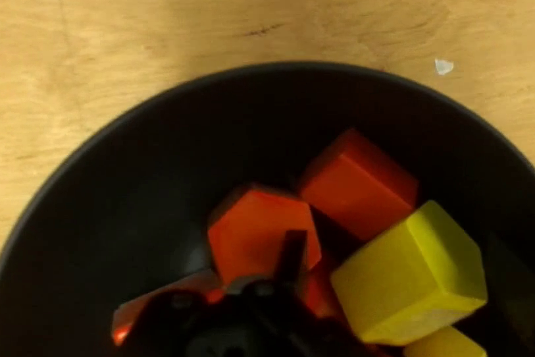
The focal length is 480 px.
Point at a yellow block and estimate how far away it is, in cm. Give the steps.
Position in the image: (408, 284)
Opposite edges: (379, 236), (442, 327)
Apparent span = sqrt((442 - 379)**2 + (327 - 236)**2) = 111 px
True span ~ 3.8 cm
Depth = focal length * true span / apparent span = 480 * 3.8 / 111 = 16.4 cm
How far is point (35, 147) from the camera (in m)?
0.182
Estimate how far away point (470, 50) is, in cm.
19.5
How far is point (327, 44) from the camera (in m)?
0.189
